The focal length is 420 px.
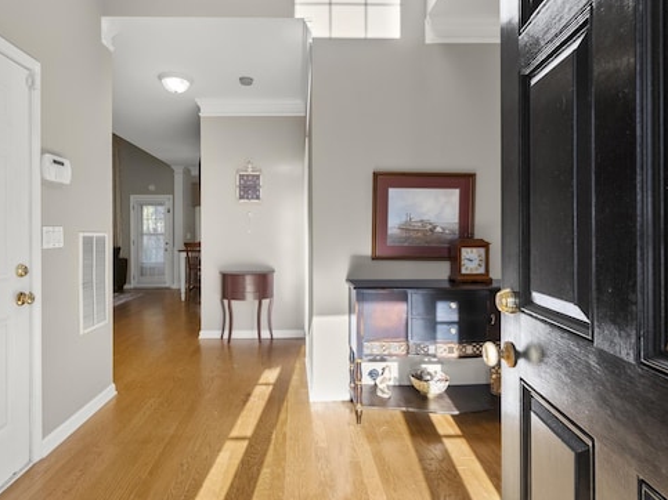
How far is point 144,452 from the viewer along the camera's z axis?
7.19 feet

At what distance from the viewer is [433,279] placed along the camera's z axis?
2907 millimetres

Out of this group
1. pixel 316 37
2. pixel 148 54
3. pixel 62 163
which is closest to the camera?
pixel 62 163

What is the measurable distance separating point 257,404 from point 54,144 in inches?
79.4

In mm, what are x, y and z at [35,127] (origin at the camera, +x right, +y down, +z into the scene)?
(-1501, -615, 2017)

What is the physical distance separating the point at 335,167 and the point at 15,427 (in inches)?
89.5

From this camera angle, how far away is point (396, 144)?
114 inches

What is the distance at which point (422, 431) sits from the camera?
2.55 metres

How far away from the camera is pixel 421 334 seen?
257 centimetres

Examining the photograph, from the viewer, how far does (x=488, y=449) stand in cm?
236

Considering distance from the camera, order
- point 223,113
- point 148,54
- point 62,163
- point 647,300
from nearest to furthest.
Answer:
point 647,300, point 62,163, point 148,54, point 223,113

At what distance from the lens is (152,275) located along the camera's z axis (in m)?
9.16

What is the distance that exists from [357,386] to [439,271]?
37.6 inches

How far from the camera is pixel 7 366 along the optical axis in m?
1.86

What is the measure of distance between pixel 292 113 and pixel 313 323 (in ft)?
9.10

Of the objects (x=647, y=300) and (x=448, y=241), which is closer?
(x=647, y=300)

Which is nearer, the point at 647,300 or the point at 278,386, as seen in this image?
the point at 647,300

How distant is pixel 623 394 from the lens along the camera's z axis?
592 mm

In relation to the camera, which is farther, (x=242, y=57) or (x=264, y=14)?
(x=242, y=57)

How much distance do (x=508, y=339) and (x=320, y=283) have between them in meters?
1.96

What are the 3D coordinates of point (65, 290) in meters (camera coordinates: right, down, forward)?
(-1.54, 0.23, 2.32)

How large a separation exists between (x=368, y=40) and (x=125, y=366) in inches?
130

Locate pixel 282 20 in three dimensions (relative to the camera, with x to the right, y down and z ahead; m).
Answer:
(-0.36, -1.59, 2.87)
